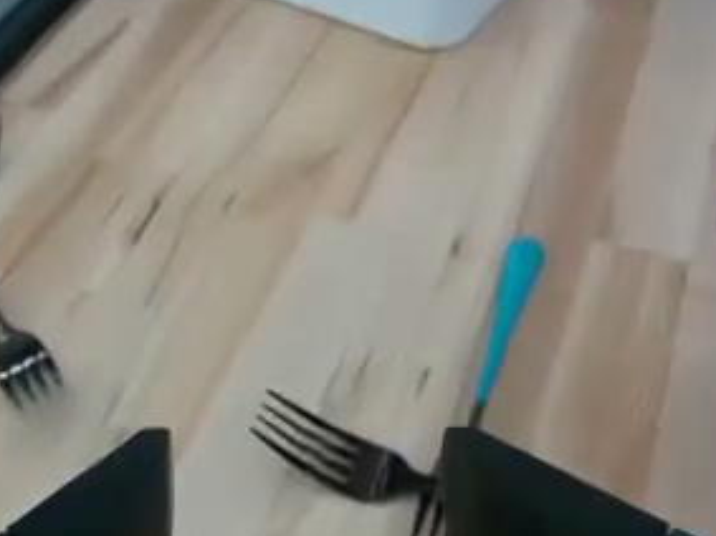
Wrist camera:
- Identify whichever of the point at (x=512, y=410) and the point at (x=476, y=107) lies farther from the camera.
- the point at (x=476, y=107)
- Identify whichever of the point at (x=340, y=532) and the point at (x=631, y=317) lies farther from the camera.
- the point at (x=631, y=317)
- Identify whichever of the point at (x=69, y=251) and the point at (x=345, y=72) lies farther from the camera.
- the point at (x=345, y=72)
- Distance of the point at (x=178, y=256) from the lens?
- ~40.5 cm
- In the actual world, the point at (x=345, y=72) is how far from the point at (x=178, y=256)?
- ~16.6 cm
